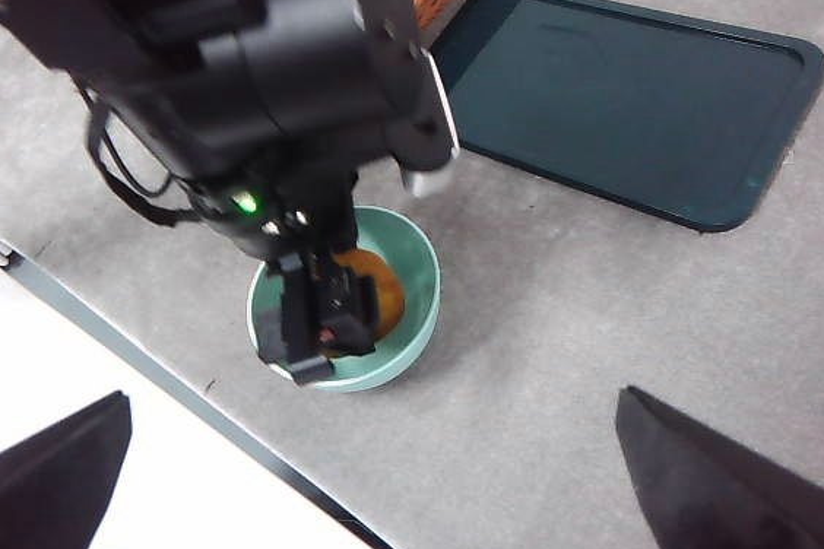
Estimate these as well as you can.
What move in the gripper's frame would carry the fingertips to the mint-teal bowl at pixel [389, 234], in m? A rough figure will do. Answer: 0.01 m to the right, 0.07 m down, 0.28 m forward
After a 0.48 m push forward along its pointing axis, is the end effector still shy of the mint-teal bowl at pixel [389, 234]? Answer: no
